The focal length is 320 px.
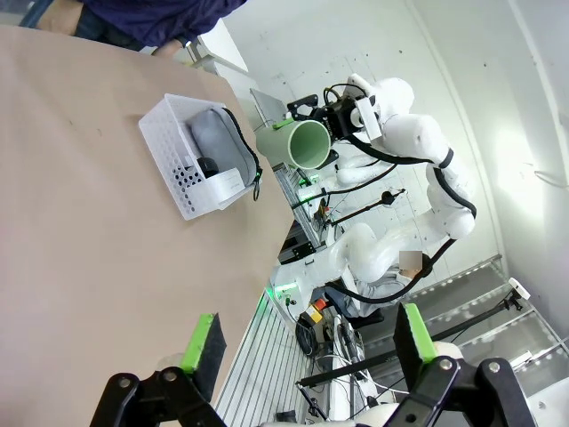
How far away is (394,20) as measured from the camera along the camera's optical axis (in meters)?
2.489

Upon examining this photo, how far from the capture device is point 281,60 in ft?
9.470

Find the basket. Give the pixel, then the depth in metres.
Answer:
(173, 170), 0.509 metres

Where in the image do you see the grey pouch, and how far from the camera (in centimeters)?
(212, 141), 67.6 centimeters

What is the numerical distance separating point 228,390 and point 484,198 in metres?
3.106

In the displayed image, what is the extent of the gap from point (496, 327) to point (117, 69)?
3.264 m

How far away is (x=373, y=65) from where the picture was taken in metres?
2.697

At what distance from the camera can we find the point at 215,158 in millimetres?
687

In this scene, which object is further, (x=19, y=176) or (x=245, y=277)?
(x=245, y=277)

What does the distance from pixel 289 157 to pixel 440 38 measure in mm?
2604

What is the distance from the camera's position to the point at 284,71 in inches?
114.95

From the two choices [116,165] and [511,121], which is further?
[511,121]

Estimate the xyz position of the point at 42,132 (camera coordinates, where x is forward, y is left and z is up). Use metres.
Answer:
(0.297, 0.288, 0.102)

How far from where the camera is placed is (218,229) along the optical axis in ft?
2.074

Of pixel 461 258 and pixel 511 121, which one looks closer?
pixel 511 121

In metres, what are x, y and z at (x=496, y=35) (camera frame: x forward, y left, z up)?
(1.531, -1.387, 1.196)

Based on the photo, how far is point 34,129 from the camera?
11.21 inches

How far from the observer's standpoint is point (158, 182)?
19.78 inches

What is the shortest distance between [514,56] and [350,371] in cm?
204.9
